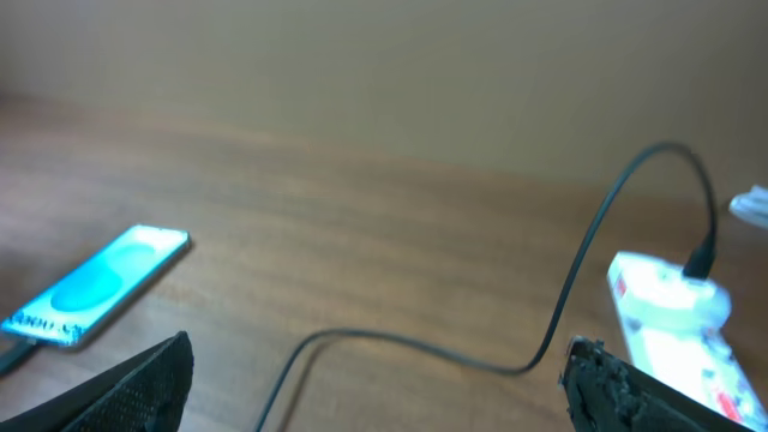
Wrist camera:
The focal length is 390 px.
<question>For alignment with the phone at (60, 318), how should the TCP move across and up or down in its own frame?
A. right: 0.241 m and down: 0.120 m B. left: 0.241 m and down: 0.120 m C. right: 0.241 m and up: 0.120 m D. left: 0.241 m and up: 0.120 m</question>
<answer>B. left: 0.241 m and down: 0.120 m</answer>
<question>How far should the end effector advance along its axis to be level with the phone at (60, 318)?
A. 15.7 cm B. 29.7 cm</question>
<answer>A. 15.7 cm</answer>
